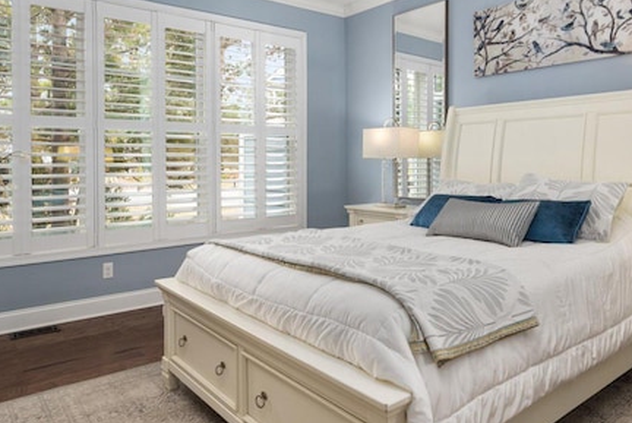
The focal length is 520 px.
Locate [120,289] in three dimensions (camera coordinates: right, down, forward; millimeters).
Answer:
(-1510, 607, 4224)

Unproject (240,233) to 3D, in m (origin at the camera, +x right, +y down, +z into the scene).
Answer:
(-0.66, 0.20, 4.73)

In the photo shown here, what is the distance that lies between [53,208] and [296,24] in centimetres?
269

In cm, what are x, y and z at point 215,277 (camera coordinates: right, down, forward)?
(-45, 30, 242)

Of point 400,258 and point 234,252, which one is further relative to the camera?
point 234,252

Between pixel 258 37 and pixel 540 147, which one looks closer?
pixel 540 147

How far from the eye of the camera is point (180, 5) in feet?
14.3

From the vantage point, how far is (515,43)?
3689 millimetres

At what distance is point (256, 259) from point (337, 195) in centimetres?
314

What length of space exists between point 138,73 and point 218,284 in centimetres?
245

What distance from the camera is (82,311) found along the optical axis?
159 inches

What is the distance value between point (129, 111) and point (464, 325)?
336 cm

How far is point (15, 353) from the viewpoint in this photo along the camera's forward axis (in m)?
3.40

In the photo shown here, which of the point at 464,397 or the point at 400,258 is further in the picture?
the point at 400,258

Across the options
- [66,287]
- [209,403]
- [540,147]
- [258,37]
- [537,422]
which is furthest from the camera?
[258,37]

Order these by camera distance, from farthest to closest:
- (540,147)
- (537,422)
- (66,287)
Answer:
(66,287)
(540,147)
(537,422)

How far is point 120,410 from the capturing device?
8.35 feet

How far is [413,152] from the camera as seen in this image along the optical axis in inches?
164

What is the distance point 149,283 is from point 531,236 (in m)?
3.06

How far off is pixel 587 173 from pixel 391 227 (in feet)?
4.21

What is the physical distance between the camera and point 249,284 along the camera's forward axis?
217 centimetres

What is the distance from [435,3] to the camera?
4.30 m

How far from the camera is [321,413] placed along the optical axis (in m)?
1.63
